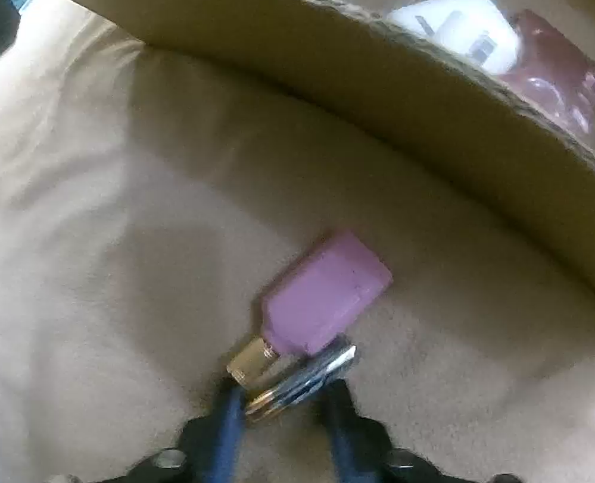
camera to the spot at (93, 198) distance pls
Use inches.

About 5.0 in.

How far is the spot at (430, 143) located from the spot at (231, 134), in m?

About 0.068 m.

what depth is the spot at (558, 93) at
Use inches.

About 4.5 in.

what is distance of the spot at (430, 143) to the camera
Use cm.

About 9.4 cm.

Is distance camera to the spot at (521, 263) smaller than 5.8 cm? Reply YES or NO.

NO.

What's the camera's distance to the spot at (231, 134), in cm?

About 12.7 cm.

